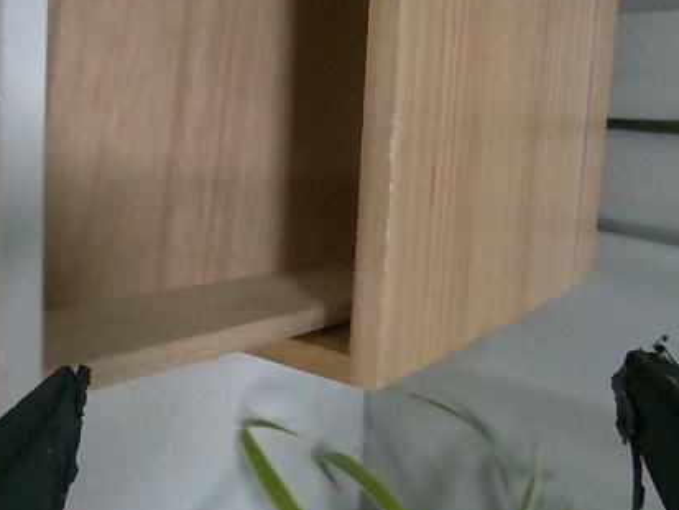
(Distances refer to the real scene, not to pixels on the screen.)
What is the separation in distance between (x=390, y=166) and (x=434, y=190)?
3.0 cm

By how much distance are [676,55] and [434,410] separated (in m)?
0.321

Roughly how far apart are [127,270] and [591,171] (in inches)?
11.15

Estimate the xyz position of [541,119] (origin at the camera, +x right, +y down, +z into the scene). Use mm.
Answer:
(92, -62, 306)

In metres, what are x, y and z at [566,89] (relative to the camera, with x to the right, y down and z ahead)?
(0.112, -0.083, 0.334)

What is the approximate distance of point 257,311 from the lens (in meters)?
0.219

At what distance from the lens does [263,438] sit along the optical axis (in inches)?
19.91

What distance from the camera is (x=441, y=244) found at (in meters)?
0.234

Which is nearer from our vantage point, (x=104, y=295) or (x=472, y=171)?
(x=104, y=295)

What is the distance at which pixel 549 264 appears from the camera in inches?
13.71

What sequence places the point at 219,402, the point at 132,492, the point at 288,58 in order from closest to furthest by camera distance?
the point at 288,58 < the point at 132,492 < the point at 219,402

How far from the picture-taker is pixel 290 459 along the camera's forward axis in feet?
1.773

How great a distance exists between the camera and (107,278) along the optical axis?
216 millimetres

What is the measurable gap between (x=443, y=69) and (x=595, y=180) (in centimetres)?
22.0

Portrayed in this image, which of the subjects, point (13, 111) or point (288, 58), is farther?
point (288, 58)

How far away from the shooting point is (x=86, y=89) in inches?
7.92

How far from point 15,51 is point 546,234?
10.90 inches

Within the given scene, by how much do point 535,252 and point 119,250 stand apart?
7.83 inches

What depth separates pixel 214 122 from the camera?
245 millimetres

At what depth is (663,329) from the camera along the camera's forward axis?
44.9 centimetres

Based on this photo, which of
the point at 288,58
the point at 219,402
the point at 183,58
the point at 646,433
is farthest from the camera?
the point at 219,402

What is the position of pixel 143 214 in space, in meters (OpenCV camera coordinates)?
(-0.069, -0.014, 0.224)

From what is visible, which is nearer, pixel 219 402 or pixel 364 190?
pixel 364 190
